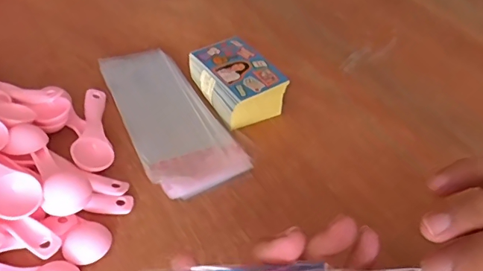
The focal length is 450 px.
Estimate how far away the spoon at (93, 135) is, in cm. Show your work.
Edge pixels: (86, 90), (98, 172)
Actual size across the line of sight ≈ 8.0 cm
Size in the image = √((98 − 86)² + (172 − 90)²) = 83 px
Distance = focal length × actual size ÷ size in the image = 450 × 8.0 ÷ 83 = 43.4 cm
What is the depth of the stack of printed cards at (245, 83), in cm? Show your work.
Edge pixels: (213, 44), (269, 118)
Actual size across the line of sight ≈ 9.9 cm
Size in the image = √((269 − 213)² + (118 − 44)²) = 93 px
Distance = focal length × actual size ÷ size in the image = 450 × 9.9 ÷ 93 = 47.9 cm
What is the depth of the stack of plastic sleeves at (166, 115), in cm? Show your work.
Edge pixels: (141, 51), (206, 190)
Actual size across the line of sight ≈ 15.7 cm
Size in the image = √((206 − 141)² + (190 − 51)²) = 153 px
Distance = focal length × actual size ÷ size in the image = 450 × 15.7 ÷ 153 = 46.2 cm
